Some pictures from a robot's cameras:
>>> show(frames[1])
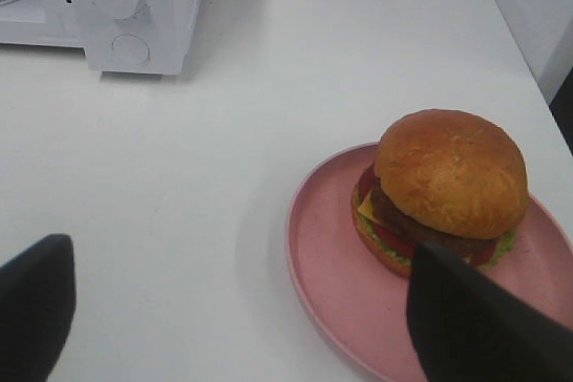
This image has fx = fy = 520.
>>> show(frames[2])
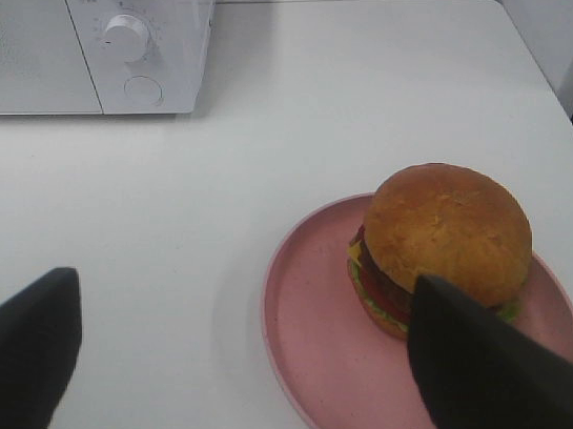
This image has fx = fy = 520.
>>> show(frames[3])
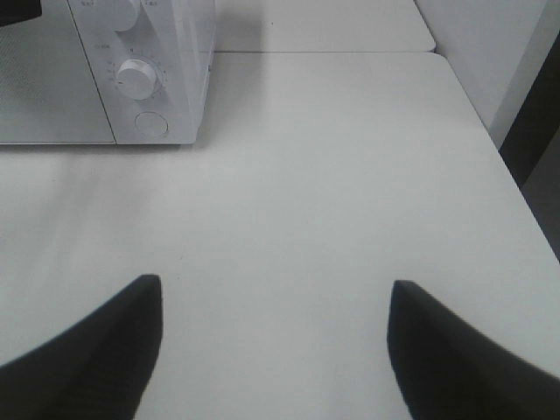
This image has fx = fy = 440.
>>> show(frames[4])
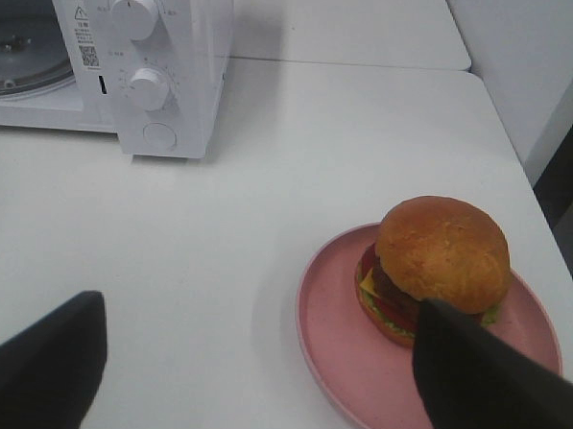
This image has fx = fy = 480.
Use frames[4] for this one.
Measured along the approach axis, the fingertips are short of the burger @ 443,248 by 20.4 cm.
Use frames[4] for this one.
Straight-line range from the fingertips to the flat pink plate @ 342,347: 28.5 cm.
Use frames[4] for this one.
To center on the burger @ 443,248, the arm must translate right.
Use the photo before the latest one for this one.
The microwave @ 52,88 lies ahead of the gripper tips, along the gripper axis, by 37.2 cm.
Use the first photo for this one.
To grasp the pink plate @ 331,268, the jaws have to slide right.
